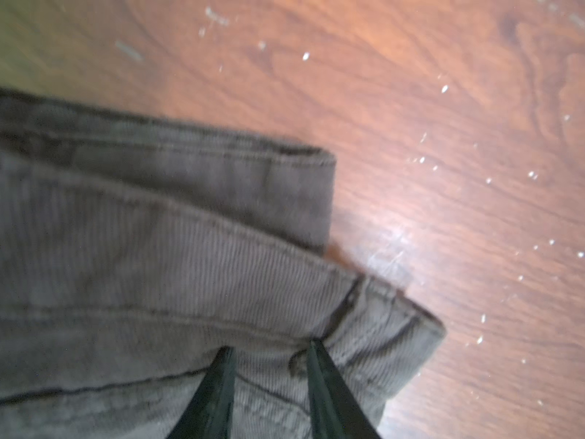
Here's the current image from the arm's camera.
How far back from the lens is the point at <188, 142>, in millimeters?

I'd say 94 millimeters.

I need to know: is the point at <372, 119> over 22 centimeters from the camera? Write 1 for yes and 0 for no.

0

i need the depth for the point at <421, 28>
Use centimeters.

Somewhere near 9.7 centimeters.

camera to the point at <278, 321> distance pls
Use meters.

It's roughly 0.102 meters from the lens.

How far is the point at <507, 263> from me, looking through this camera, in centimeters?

Roughly 11.3 centimeters from the viewpoint.

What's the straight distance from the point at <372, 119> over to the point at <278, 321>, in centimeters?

Just about 8.6 centimeters.

